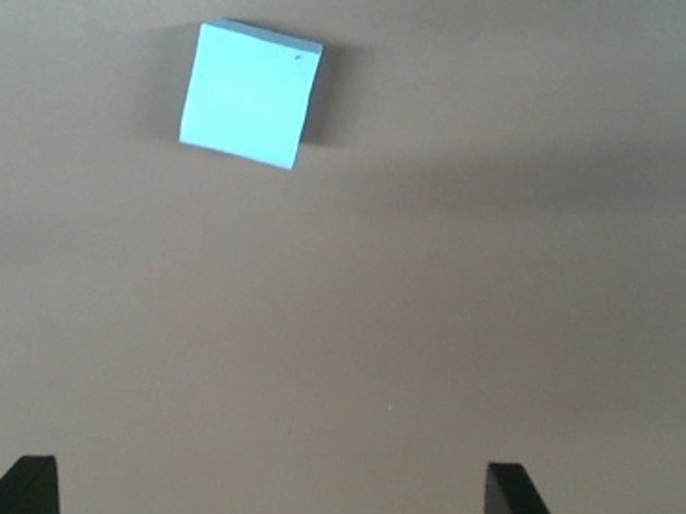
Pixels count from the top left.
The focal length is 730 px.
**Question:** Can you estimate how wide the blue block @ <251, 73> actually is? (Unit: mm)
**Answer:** 57 mm

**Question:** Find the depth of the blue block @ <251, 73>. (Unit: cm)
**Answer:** 34.9 cm

